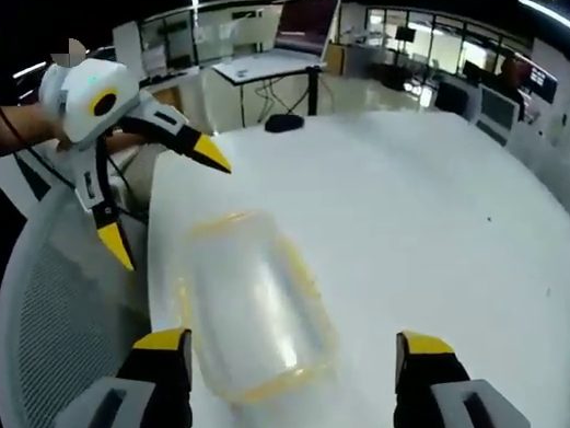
distance camera to point (425, 73): 343.1 cm
distance camera to point (370, 93): 326.5 cm
distance camera to point (379, 295): 24.6 cm
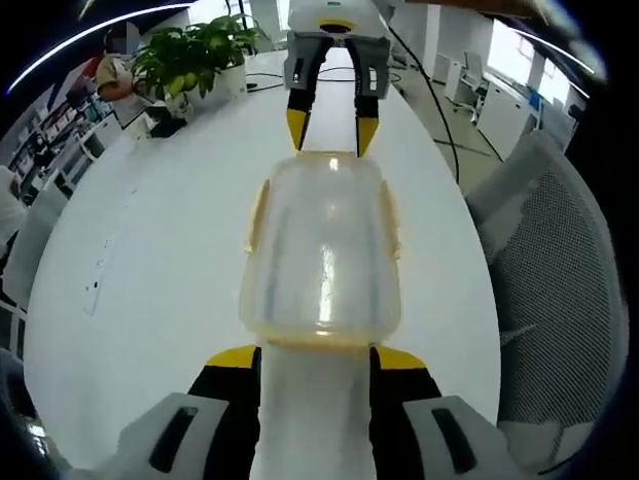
distance camera to the white table @ (145, 261): 23.4 cm
distance camera to point (289, 412): 14.7 cm
distance camera to point (459, 108): 245.4 cm
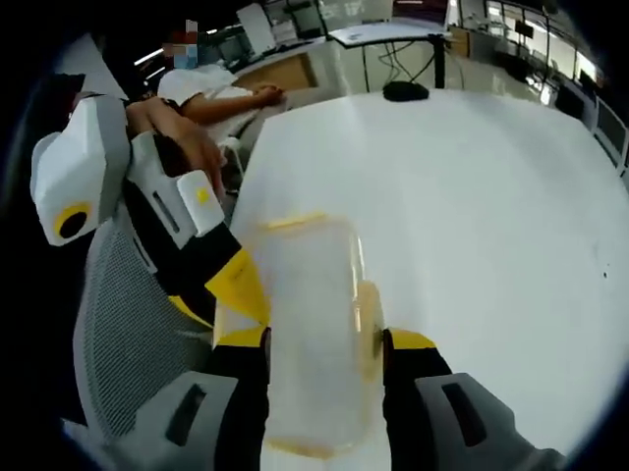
distance camera to the container @ (310, 314): 19.5 cm
distance camera to point (441, 258): 18.3 cm
distance camera to point (295, 308): 20.2 cm
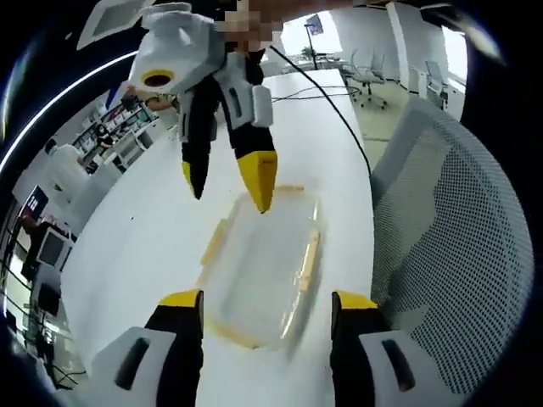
distance camera to the white table @ (144, 229): 37.0 cm
distance camera to point (284, 231): 26.7 cm
distance camera to point (330, 252): 22.6 cm
